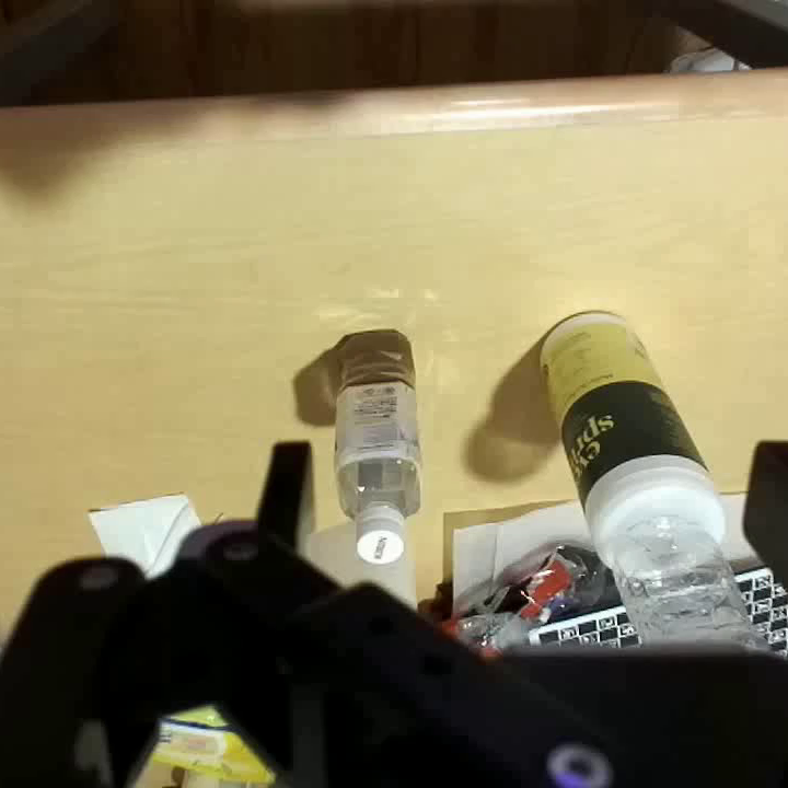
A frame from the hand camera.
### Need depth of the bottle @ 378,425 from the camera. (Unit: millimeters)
Around 553 millimeters.

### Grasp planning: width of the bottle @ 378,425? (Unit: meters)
Around 0.056 meters.

